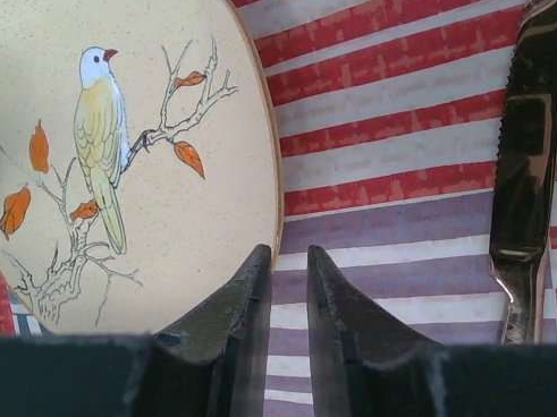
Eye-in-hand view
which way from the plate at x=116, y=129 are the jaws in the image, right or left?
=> right
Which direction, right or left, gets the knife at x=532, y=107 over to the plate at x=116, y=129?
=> left
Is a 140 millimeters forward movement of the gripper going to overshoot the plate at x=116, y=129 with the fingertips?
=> yes
